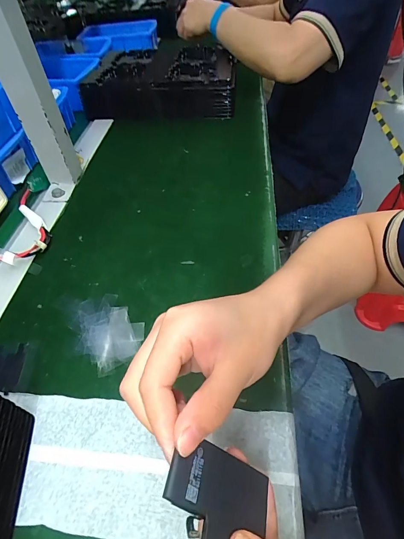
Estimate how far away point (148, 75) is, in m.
0.60
